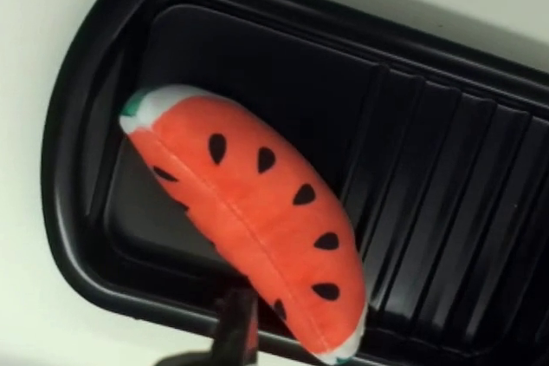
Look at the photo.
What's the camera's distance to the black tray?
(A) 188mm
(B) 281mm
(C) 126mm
B
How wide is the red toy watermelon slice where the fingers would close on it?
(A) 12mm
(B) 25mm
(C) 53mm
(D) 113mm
C
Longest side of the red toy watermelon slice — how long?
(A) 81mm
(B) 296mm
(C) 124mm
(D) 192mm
C
